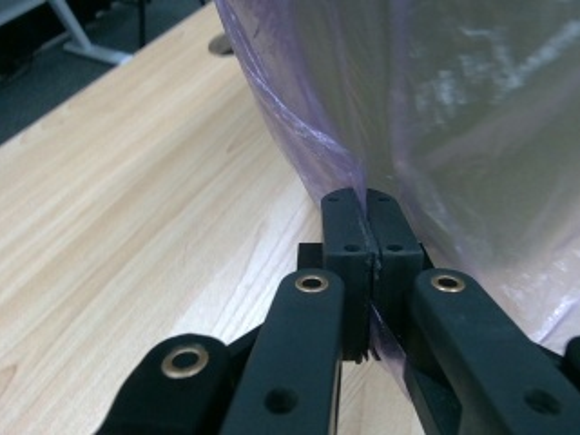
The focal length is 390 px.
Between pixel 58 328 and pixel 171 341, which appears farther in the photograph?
pixel 58 328

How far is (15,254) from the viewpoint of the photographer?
0.260 metres

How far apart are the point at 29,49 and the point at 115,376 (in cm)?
216.7

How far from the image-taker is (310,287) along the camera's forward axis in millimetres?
76

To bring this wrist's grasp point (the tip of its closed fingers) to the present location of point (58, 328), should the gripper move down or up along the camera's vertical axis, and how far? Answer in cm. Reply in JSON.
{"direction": "down", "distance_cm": 5.2}

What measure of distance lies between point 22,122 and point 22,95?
206 millimetres

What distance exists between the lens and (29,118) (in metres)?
1.594

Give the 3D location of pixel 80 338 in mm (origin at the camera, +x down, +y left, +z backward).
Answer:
(63, 108, -214)

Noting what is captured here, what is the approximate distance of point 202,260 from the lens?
0.230 m

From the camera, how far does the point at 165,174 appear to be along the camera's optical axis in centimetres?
28.1

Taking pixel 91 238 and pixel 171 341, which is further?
pixel 91 238

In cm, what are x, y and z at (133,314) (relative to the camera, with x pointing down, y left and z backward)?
(5.2, 8.3, -21.6)

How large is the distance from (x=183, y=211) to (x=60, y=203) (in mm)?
93

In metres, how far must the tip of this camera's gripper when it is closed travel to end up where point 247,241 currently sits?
0.128

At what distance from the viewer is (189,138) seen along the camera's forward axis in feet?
0.991

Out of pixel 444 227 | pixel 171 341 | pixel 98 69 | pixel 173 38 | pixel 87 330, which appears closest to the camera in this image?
pixel 171 341

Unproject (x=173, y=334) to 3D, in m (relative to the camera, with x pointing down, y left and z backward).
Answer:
(0.059, 0.059, -0.205)

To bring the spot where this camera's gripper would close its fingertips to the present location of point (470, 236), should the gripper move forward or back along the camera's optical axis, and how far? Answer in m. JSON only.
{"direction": "forward", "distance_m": 0.078}

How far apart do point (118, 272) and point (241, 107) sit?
6.11 inches

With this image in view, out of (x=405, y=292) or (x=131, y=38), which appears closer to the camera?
(x=405, y=292)

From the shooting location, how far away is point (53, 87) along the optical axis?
5.630 ft

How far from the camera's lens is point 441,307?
6.7cm

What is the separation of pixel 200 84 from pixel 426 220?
24.4 centimetres

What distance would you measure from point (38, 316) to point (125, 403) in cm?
21.1

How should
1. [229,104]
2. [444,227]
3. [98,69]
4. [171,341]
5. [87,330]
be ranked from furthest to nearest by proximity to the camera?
[98,69] → [229,104] → [87,330] → [444,227] → [171,341]

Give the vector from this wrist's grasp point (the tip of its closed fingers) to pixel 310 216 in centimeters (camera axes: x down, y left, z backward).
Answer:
(-0.8, 0.7, -12.3)

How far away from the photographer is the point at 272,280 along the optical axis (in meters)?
0.213
